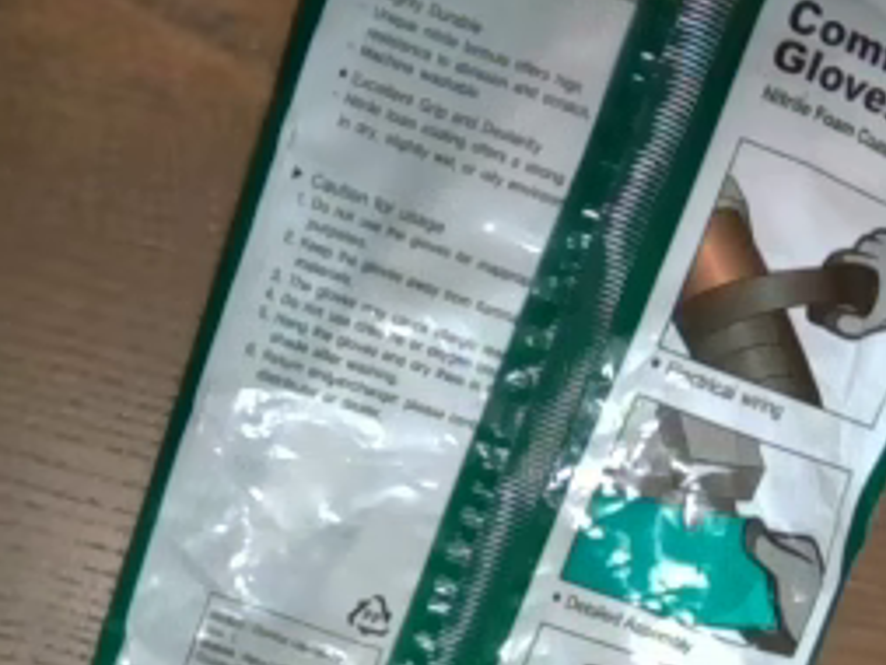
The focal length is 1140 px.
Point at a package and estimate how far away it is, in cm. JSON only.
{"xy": [681, 85], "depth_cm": 19.6}
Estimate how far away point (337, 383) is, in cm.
20.7
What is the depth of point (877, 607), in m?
0.237
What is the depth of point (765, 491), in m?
0.213
